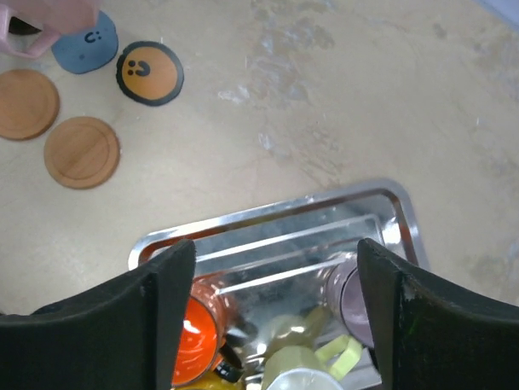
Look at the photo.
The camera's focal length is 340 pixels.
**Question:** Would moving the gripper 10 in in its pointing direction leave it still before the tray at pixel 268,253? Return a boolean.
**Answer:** false

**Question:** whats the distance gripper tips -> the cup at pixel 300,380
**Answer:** 21.2 cm

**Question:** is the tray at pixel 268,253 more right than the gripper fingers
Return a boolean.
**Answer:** false

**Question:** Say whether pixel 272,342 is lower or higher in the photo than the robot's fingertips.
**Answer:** lower

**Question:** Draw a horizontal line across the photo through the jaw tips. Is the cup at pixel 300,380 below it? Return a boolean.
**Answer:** true

